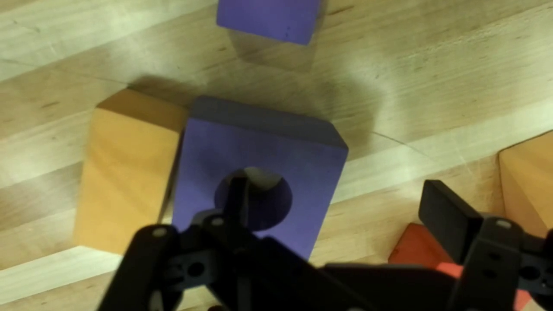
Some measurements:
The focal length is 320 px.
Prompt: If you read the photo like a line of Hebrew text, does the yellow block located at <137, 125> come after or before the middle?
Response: After.

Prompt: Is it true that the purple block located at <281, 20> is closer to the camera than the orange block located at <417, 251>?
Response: Yes.

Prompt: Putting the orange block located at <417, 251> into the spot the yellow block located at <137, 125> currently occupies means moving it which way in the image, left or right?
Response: Left.

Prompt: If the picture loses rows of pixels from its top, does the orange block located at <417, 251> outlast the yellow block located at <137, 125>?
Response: Yes.

